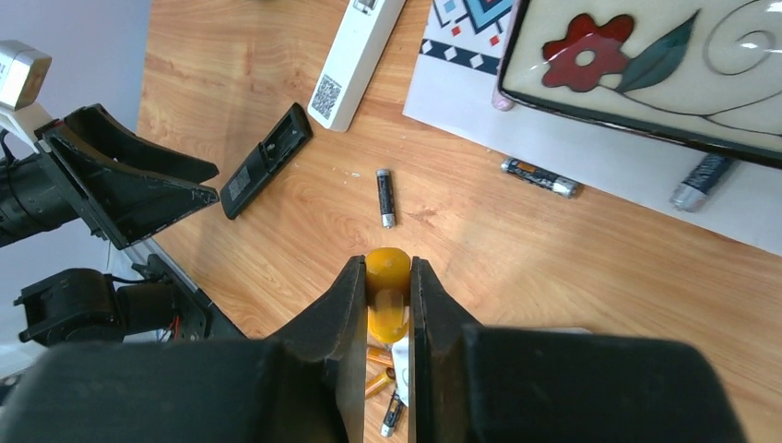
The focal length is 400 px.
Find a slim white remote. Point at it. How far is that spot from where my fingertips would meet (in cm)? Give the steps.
Where the fingertips would meet: at (371, 267), depth ≈ 14.9 cm
Slim white remote: at (370, 17), depth ≈ 27.9 cm
Forward = object depth - fingertip depth = 27.9 - 14.9 = 13.0 cm
Right of the fingertips ≈ -0.6 cm
Down from the fingertips ≈ -16.0 cm
Total distance = √(forward² + right² + down²) = √(13.0² + (-0.6)² + (-16.0)²) = 20.6 cm
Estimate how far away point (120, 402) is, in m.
0.032
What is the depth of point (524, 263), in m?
0.230
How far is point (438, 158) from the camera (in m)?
0.267
